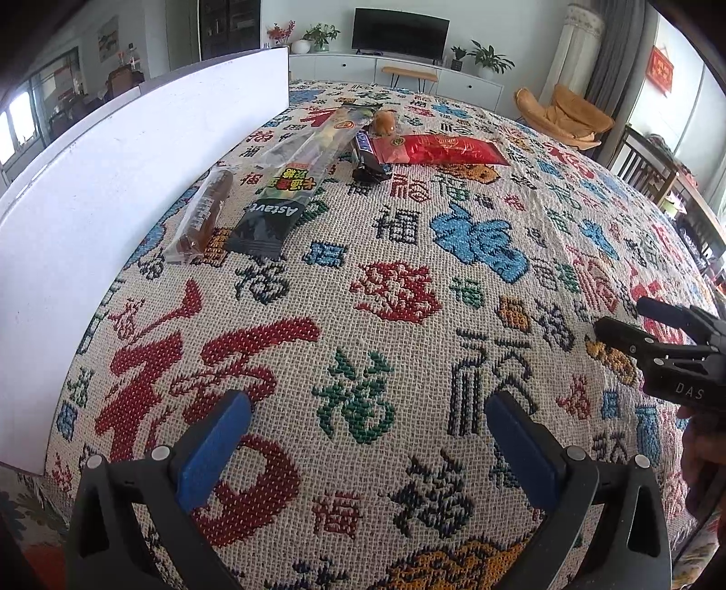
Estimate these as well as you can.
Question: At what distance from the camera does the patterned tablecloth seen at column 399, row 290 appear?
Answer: Maybe 15.1 cm.

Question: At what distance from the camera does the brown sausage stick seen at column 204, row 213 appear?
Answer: Maybe 15.2 cm.

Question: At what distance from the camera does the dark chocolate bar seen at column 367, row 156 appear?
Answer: Maybe 19.9 cm.

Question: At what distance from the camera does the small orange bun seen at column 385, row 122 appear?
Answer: Maybe 25.9 cm.

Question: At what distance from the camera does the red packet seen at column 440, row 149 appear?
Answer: Maybe 21.7 cm.

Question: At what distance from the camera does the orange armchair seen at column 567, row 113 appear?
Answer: Maybe 136.0 cm.

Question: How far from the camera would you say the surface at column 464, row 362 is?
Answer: It's roughly 13.1 cm from the lens.

